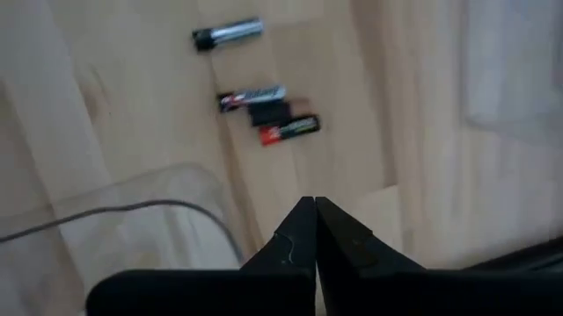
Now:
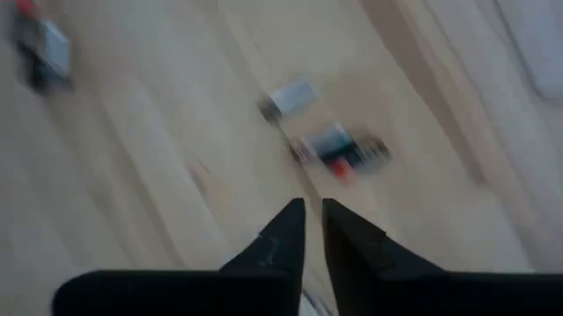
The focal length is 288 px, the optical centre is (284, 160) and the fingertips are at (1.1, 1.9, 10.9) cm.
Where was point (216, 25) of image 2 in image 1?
out of view
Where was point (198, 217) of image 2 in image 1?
[79, 143]
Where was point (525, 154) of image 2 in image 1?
[435, 169]
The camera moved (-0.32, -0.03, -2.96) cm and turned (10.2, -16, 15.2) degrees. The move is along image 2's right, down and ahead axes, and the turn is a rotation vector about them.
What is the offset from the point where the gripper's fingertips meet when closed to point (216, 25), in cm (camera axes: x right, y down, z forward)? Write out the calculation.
Same point in image 1: out of view, so can't triangulate
Depth by eye ≈ 25.2 cm
Right of the camera = (x − centre x) × depth / focal length = (216 − 284) × 25.2 / 288 = -5.9 cm
Down from the camera = (y − centre y) × depth / focal length = (25 − 160) × 25.2 / 288 = -11.8 cm
From the fingertips = (right, down, depth) − fingertips = (-5.9, -11.8, 25.2) − (1.1, 1.9, 10.9) = (-7.0, -13.7, 14.3) cm
Between the fingers? no
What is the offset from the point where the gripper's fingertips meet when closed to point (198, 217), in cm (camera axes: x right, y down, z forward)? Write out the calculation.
Same point in image 1: (79, 143)
Lens distortion: small, but the point shifts too little to triangulate reliably
Depth by eye ≈ 26.2 cm
Right of the camera = (x − centre x) × depth / focal length = (198 − 284) × 26.2 / 288 = -7.8 cm
Down from the camera = (y − centre y) × depth / focal length = (217 − 160) × 26.2 / 288 = 5.2 cm
From the fingertips = (right, down, depth) − fingertips = (-7.8, 5.2, 26.2) − (1.1, 1.9, 10.9) = (-8.9, 3.3, 15.3) cm
Between the fingers? no
